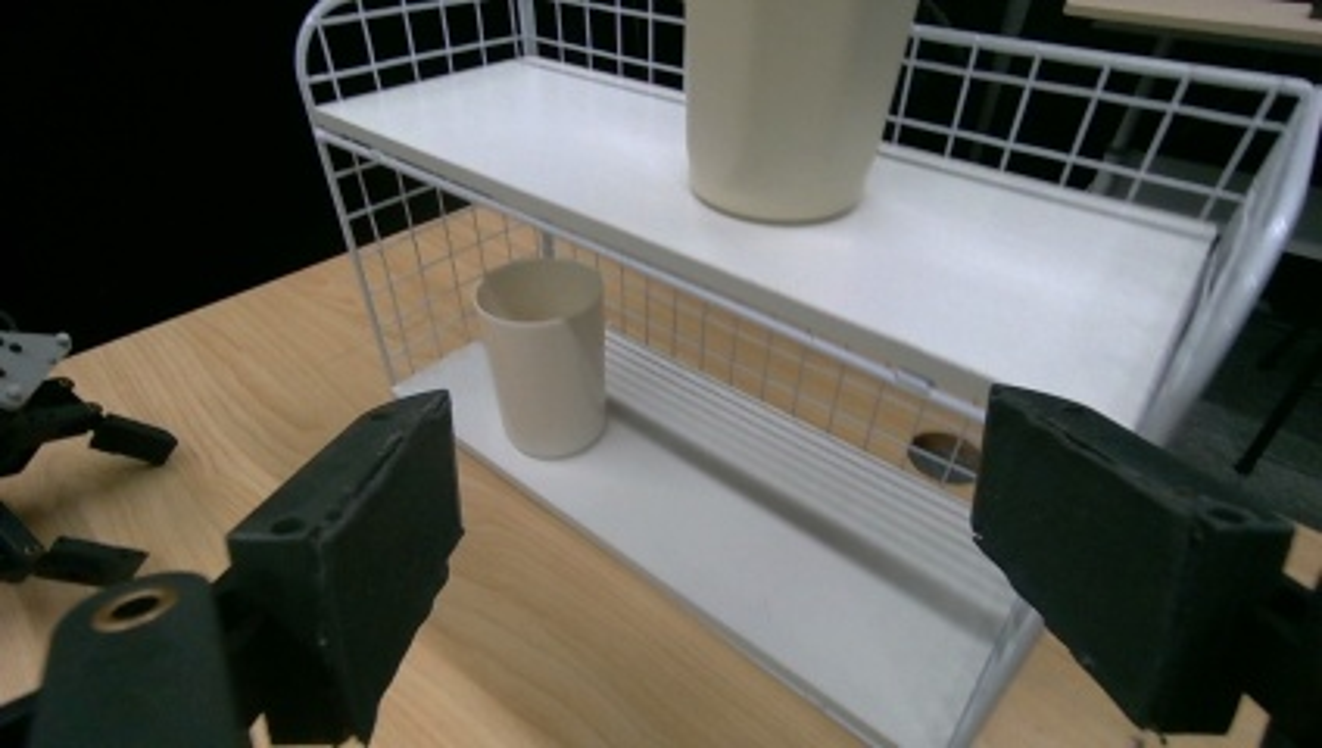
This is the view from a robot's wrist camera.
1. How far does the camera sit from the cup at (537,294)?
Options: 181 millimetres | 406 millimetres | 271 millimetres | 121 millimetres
406 millimetres
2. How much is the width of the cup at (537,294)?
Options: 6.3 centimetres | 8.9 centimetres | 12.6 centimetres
6.3 centimetres
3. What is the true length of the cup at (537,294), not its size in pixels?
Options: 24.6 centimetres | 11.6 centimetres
11.6 centimetres
